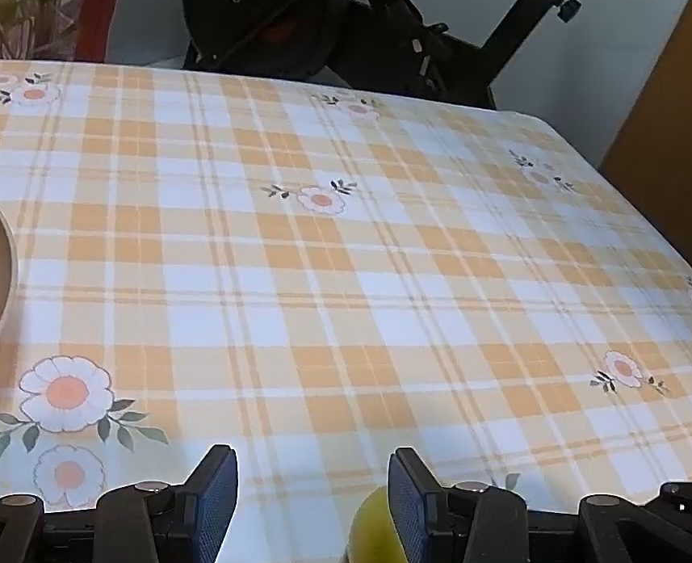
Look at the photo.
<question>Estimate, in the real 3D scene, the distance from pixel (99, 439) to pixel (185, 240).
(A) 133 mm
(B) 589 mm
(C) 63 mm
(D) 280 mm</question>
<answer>(A) 133 mm</answer>
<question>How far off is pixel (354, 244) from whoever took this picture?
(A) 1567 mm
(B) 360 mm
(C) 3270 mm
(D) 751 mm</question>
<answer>(B) 360 mm</answer>
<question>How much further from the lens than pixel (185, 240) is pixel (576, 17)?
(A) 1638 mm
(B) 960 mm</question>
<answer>(B) 960 mm</answer>
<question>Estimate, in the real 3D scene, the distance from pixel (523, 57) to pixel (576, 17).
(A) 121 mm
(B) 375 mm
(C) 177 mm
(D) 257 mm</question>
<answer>(C) 177 mm</answer>
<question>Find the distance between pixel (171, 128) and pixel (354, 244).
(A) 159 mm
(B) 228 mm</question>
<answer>(A) 159 mm</answer>
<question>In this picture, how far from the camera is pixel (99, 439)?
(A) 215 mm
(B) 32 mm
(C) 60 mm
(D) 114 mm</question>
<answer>(A) 215 mm</answer>
